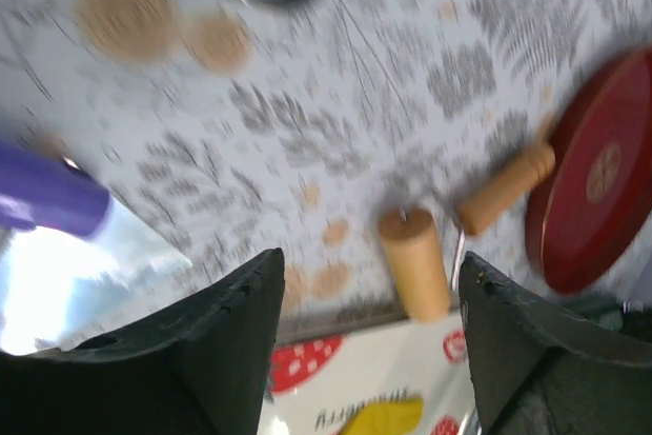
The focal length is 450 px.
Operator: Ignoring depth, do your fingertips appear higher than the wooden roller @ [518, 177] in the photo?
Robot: No.
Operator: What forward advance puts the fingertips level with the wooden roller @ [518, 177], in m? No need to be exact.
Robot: ~0.18 m.
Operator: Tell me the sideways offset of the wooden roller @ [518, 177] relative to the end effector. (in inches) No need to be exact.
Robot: Right 5 in.
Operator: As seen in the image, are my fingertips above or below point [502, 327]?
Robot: Above.
